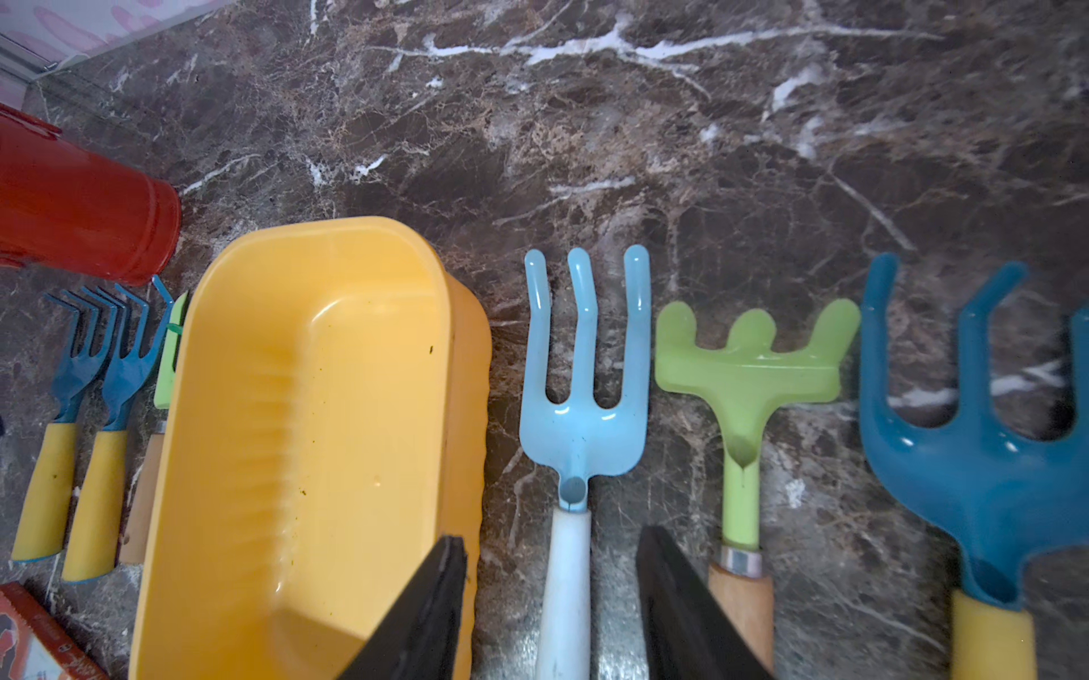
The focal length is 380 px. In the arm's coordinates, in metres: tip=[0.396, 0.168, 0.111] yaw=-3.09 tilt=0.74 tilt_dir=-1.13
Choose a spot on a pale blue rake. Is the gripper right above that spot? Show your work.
Pale blue rake: at (581, 412)
Where the gripper would land: (608, 494)
Gap right in the picture ≈ -0.010 m
Gap up in the picture ≈ 0.037 m
Picture right, in the arm's axes = (cos(yaw), sin(yaw)) = (cos(-3.09), sin(-3.09)) = (-0.999, -0.052)
Picture up, in the arm's axes = (-sin(yaw), cos(yaw)) = (0.052, -0.999)
Move = gap right × picture right + gap up × picture up = -0.010 × (-0.999, -0.052) + 0.037 × (0.052, -0.999) = (0.012, -0.036) m
Goal = tip + move = (0.396, 0.168) + (0.012, -0.036) = (0.408, 0.132) m
Length of the move = √(0.012² + (-0.036)²) = 0.038 m
Lined up (within 0.02 m)? 0.038 ≥ 0.02, so no
